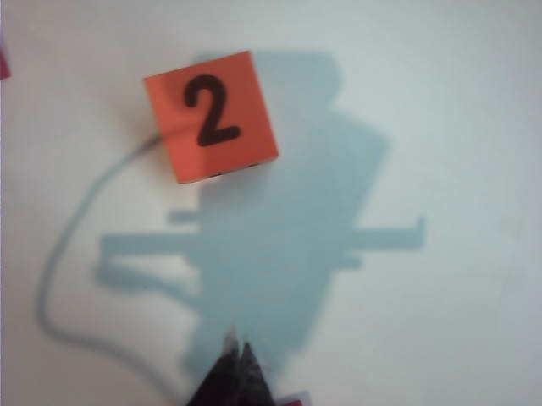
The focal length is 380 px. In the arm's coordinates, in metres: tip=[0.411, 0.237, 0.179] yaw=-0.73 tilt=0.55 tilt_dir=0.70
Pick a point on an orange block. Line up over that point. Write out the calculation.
Orange block: at (211, 114)
Where the gripper would land: (244, 260)
Offset right in the image ≈ -0.016 m
Offset up in the image ≈ 0.077 m
Image right, in the arm's axes = (cos(yaw), sin(yaw)) = (cos(-0.73), sin(-0.73)) = (0.745, -0.667)
Image up, in the arm's axes = (-sin(yaw), cos(yaw)) = (0.667, 0.745)
Move = offset right × image right + offset up × image up = -0.016 × (0.745, -0.667) + 0.077 × (0.667, 0.745) = (0.039, 0.068) m
New position = tip + move = (0.411, 0.237) + (0.039, 0.068) = (0.450, 0.305) m
Distance to move = √(0.039² + 0.068²) = 0.078 m
Lined up already (within 0.02 m)? 0.078 ≥ 0.02, so no
